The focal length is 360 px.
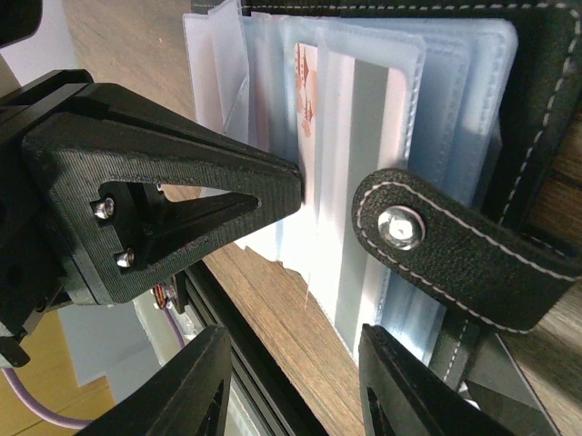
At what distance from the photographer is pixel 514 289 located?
0.07 metres

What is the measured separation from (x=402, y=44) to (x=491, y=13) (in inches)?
0.69

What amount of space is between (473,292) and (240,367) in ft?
0.83

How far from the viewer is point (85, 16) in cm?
35.8

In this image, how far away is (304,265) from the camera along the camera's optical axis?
13.6 cm

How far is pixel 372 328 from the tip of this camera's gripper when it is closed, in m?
0.02

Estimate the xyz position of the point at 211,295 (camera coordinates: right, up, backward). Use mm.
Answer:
(-67, -67, -304)

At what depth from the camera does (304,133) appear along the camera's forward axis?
0.11 m

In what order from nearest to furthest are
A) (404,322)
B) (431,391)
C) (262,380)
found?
(431,391), (404,322), (262,380)

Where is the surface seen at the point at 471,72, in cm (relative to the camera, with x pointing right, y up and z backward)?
(3.4, 2.7, -6.5)

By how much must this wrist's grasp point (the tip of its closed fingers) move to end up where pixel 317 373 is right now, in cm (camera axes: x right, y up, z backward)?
(1.3, -4.5, -8.4)

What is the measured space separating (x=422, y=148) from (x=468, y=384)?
7.1 cm

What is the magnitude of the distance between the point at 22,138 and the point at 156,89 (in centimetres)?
17.0

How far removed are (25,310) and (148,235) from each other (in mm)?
45

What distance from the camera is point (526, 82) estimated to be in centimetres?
6.4

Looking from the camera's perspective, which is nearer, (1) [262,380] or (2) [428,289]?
(2) [428,289]

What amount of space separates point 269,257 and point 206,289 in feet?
0.57

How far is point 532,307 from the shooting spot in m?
0.07

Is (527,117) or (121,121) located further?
(121,121)

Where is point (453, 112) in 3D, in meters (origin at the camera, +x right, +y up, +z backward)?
(0.033, 0.021, -0.070)

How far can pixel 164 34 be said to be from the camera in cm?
20.5

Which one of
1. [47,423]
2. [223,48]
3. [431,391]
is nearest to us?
[431,391]

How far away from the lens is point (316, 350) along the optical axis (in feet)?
0.57

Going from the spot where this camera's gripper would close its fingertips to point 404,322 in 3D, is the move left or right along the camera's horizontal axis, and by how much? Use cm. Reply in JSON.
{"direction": "right", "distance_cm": 3.0}

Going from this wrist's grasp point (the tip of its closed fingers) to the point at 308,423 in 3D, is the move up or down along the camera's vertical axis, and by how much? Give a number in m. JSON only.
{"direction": "down", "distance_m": 0.097}

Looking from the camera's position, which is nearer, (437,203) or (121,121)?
(437,203)

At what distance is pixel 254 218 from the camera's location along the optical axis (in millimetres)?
125
